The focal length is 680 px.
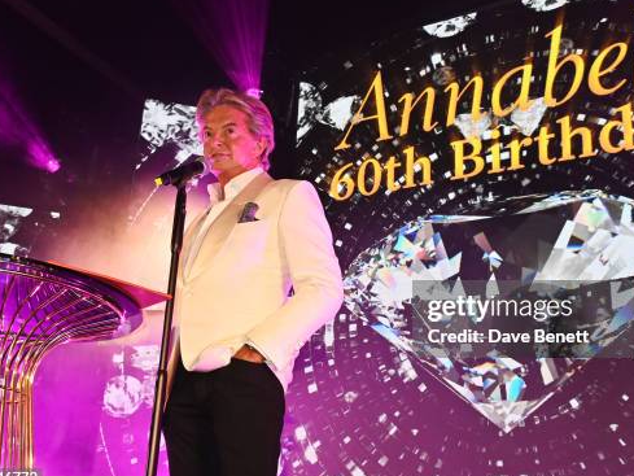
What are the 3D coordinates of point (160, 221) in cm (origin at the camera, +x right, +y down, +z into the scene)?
(-78, -8, 343)

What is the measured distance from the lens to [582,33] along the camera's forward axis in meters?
2.64

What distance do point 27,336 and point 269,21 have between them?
8.24 feet

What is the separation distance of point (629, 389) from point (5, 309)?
1.93 m

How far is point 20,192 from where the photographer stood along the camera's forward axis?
304 cm

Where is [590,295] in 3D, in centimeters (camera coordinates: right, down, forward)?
(98, 20, 241)

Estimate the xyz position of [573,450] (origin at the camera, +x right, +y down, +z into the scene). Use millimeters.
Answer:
(877, 726, 2318)

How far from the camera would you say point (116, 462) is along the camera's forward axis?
10.4ft

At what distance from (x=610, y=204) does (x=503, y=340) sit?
63 centimetres

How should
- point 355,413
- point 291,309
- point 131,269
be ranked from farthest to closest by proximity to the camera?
point 131,269 → point 355,413 → point 291,309

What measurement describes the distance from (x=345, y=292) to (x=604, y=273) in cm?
106

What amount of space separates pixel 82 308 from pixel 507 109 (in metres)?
2.01

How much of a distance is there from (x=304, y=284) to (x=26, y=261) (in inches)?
21.6

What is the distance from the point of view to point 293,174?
10.8ft

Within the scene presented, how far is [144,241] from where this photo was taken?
11.1 ft

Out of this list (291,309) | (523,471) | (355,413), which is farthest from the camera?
(355,413)

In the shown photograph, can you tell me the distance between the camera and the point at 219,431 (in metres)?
1.36

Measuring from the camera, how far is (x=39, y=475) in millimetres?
1319

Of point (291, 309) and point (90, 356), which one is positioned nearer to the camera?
point (291, 309)

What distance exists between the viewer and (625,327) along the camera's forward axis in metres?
2.32

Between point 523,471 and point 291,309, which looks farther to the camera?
point 523,471

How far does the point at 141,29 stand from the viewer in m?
3.56
